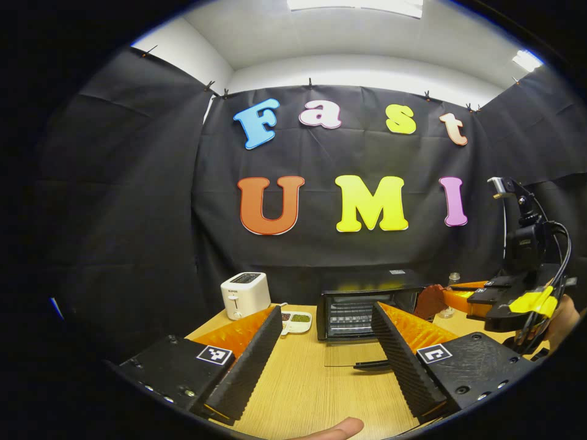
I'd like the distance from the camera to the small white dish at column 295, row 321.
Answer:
56.2 cm
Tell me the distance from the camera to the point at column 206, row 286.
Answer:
83.5 cm
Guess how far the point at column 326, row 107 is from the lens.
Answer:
86.5 cm
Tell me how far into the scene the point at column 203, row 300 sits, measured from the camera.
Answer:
79.8 cm
